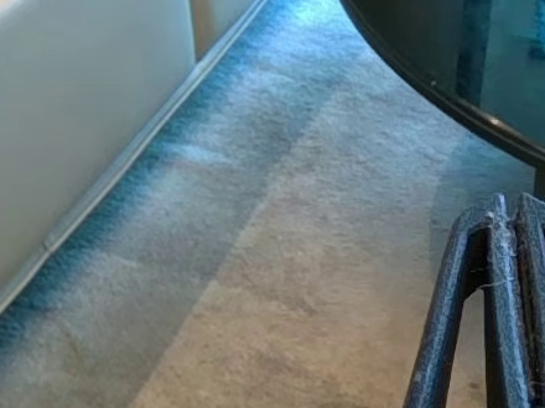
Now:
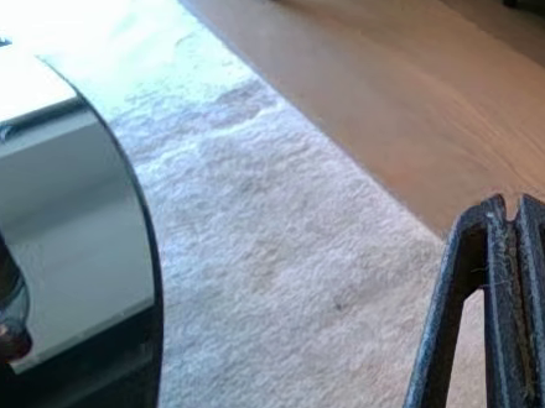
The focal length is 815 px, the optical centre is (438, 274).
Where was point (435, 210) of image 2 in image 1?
out of view
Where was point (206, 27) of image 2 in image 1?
out of view
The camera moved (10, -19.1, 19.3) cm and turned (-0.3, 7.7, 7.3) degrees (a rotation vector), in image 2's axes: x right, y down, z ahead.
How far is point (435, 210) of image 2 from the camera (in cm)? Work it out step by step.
Match in image 1: out of view, so can't triangulate
Depth ~ 117.3 cm
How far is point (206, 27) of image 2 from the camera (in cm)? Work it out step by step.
Match in image 1: out of view, so can't triangulate
Depth ~ 146.9 cm
